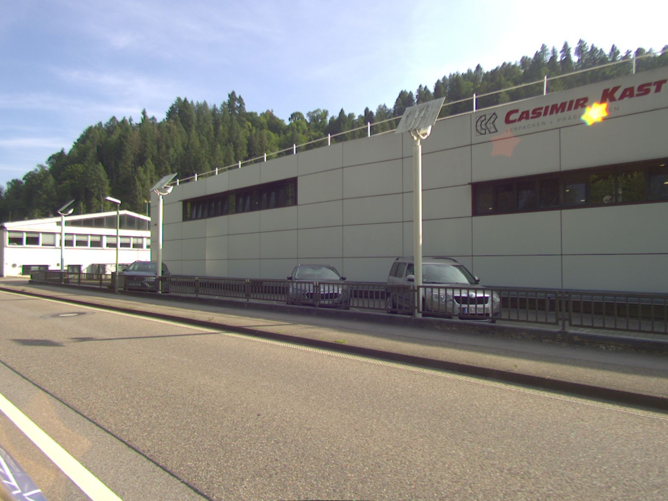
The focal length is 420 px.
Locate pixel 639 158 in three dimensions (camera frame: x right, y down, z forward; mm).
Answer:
(9043, -2638, 12452)

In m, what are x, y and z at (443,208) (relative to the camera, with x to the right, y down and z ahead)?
(4.30, -1.61, 16.47)

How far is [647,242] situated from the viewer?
40.3ft

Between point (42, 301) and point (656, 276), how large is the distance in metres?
20.5

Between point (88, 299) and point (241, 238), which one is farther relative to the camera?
point (241, 238)

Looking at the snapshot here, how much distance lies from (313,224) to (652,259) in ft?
43.5

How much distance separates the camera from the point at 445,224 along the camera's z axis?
16.4 meters

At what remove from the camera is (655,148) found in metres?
12.2

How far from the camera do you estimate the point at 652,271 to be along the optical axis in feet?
40.0

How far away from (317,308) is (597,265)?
886 cm

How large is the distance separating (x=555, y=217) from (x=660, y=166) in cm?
300

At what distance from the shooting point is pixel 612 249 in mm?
12849

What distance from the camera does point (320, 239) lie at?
2018 cm

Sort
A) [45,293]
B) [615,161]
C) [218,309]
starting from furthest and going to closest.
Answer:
[45,293], [615,161], [218,309]

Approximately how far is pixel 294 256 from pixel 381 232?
17.2 ft

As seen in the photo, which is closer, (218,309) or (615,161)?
(218,309)

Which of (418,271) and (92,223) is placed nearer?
(418,271)

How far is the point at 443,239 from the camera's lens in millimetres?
16419

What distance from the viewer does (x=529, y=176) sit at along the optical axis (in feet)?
46.5

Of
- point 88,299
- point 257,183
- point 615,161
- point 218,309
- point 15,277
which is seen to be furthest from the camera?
point 15,277

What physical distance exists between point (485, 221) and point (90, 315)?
1313cm

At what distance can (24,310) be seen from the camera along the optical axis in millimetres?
12632

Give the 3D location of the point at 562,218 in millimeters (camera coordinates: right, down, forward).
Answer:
(7468, -1025, 13738)
